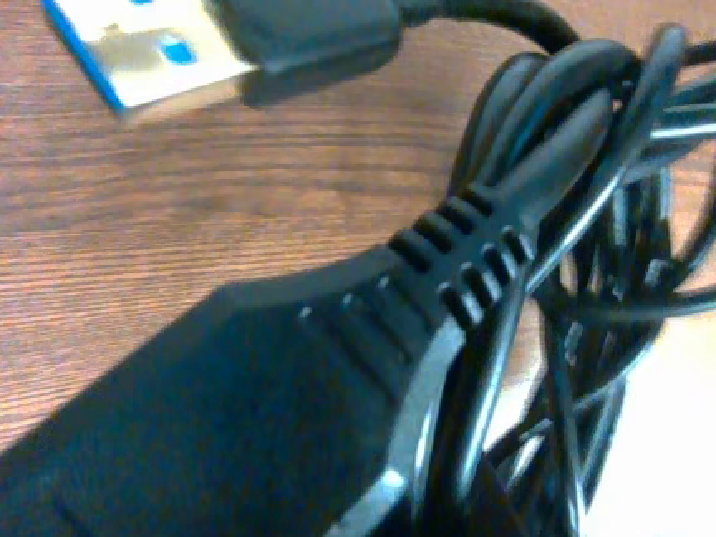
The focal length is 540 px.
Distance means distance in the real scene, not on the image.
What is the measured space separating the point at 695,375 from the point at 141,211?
327 millimetres

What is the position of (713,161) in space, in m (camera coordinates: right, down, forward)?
(0.230, -0.070, 0.322)

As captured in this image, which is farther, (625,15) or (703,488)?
(703,488)

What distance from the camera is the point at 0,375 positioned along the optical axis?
192 mm

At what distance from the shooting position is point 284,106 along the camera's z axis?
224mm

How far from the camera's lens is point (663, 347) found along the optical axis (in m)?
0.31

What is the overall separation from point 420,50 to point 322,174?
0.08m

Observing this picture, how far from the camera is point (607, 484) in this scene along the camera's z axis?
0.960 ft

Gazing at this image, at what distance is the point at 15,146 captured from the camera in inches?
7.60

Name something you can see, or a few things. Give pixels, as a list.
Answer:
- USB plug (145,42)
- black moulded connector (227,438)

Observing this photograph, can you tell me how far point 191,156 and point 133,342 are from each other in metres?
0.07

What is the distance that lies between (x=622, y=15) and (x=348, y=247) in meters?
0.21

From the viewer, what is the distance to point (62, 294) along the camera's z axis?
0.650 feet

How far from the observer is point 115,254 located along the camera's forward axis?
0.20 m

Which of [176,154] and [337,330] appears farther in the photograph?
[176,154]

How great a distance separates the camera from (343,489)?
5.7 cm

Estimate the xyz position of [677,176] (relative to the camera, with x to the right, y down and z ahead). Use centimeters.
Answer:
(19.7, -5.7, 30.9)
